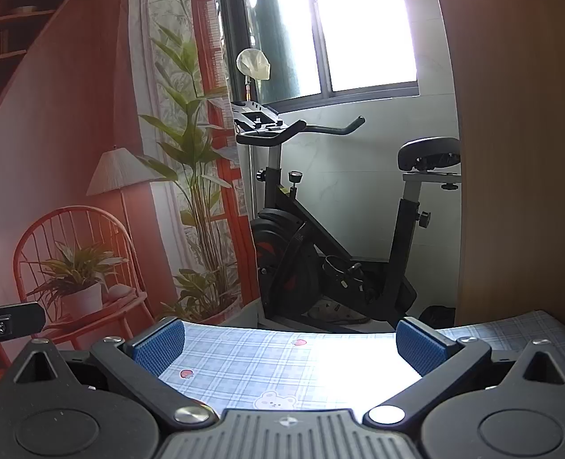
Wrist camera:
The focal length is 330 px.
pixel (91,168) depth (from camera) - 85cm
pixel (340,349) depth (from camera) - 57cm
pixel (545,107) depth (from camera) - 43cm
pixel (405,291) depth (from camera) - 111cm
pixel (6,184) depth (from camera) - 65cm
